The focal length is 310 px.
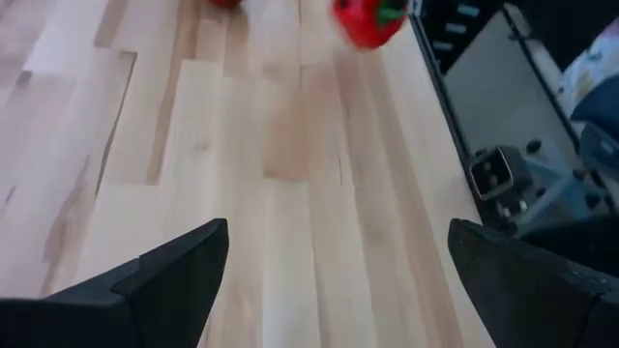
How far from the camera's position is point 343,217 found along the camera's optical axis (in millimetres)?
294

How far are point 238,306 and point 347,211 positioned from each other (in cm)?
12.7

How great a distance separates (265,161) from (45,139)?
0.602ft

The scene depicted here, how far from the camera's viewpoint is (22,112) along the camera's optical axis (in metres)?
0.265

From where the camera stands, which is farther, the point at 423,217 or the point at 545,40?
the point at 545,40

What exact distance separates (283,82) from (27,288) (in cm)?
28.5

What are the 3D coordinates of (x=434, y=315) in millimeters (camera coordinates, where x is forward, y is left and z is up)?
(269, -106, -120)

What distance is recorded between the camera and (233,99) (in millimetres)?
329

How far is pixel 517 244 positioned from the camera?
84mm

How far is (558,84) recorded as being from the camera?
2.132m

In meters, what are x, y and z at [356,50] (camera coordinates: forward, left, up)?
(0.422, -0.060, 0.171)

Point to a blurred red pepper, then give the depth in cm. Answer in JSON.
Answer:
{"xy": [368, 22], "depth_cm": 29.9}

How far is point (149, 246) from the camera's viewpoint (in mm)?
239

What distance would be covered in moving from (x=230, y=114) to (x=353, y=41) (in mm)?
146

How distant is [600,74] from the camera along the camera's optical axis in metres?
1.824

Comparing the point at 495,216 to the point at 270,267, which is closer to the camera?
the point at 270,267

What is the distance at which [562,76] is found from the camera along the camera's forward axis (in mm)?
2109

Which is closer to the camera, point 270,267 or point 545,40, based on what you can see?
point 270,267
